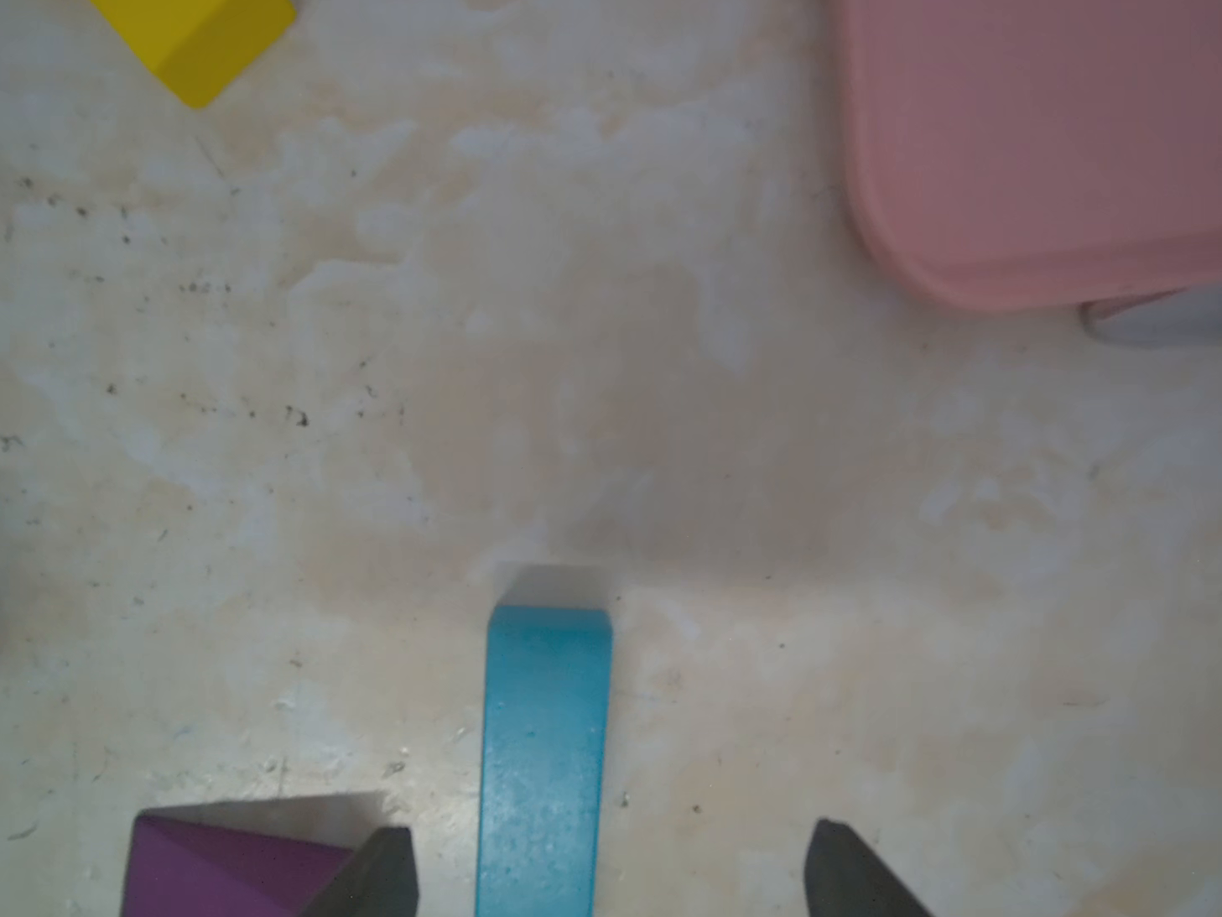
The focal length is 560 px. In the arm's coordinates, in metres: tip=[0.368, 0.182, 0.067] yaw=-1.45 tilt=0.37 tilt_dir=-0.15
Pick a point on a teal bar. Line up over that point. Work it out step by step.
Teal bar: at (540, 793)
Going straight down, the gripper lands at: (603, 721)
Offset right in the image: about -0.015 m
Offset up in the image: about -0.015 m
Image right, in the arm's axes = (cos(yaw), sin(yaw)) = (cos(-1.45), sin(-1.45)) = (0.121, -0.993)
Image up, in the arm's axes = (-sin(yaw), cos(yaw)) = (0.993, 0.121)
Move = offset right * image right + offset up * image up = -0.015 * (0.121, -0.993) + (-0.015) * (0.993, 0.121) = (-0.017, 0.013) m
Target = tip + move = (0.368, 0.182) + (-0.017, 0.013) = (0.351, 0.195) m
Length of the move = sqrt((-0.017)^2 + 0.013^2) = 0.021 m
Lined up to begin with (within 0.02 m)? 0.021 >= 0.02, so no
